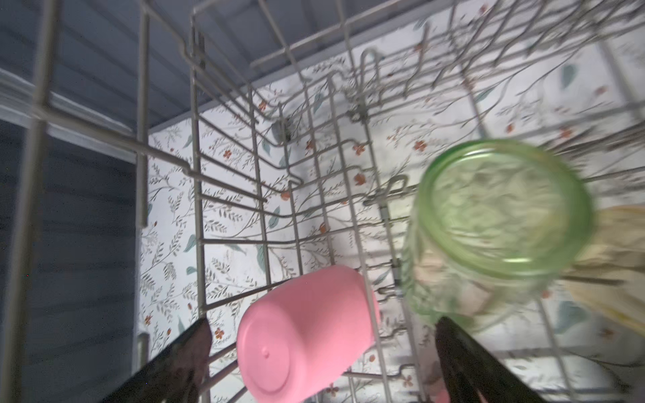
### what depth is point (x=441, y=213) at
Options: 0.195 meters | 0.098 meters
0.098 meters

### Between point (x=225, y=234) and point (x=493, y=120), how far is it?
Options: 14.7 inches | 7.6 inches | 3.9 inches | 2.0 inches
14.7 inches

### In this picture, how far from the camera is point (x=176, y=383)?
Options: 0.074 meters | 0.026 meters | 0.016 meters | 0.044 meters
0.074 meters

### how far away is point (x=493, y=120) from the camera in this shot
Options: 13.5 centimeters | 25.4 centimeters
25.4 centimeters

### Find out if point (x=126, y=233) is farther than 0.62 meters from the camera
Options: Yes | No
No

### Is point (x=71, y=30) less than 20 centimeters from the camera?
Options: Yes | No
No

